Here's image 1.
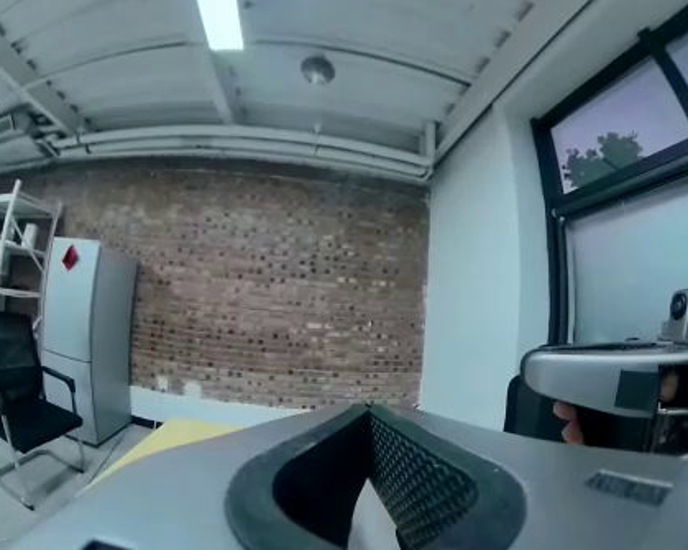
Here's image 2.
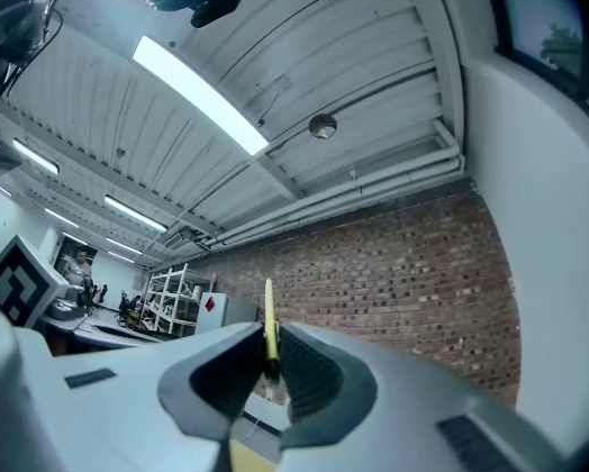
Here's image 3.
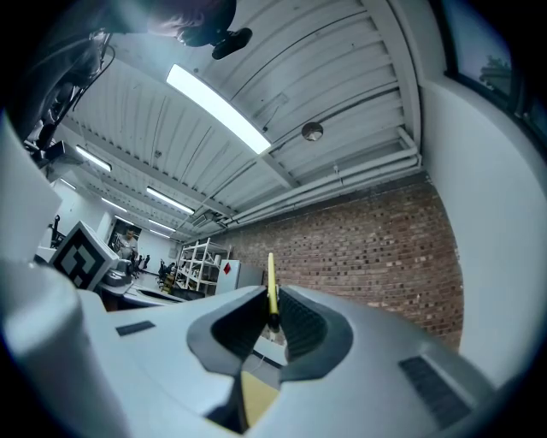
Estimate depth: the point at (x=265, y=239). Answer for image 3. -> 2.42 meters
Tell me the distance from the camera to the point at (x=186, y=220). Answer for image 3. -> 3.63 meters
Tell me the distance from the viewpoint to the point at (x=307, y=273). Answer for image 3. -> 1.63 meters
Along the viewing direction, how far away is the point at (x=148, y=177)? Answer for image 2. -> 1.84 meters
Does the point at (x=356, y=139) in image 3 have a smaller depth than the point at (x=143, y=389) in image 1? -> Yes
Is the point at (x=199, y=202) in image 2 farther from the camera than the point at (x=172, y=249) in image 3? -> No
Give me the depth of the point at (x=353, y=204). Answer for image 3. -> 1.57 meters
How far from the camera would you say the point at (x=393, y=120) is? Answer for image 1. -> 1.92 meters
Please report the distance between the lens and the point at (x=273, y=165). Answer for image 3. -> 1.68 meters
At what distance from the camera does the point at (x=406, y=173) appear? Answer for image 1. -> 2.05 meters
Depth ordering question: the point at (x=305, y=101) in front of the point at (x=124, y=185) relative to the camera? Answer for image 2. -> Yes
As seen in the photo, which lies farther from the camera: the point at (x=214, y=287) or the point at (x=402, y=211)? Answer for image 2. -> The point at (x=214, y=287)
